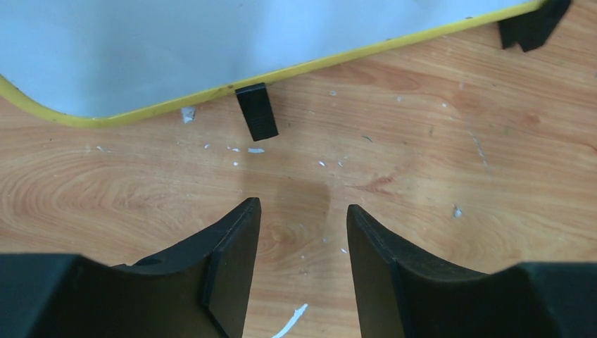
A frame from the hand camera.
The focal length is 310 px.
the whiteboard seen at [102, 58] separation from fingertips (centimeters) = 10.2
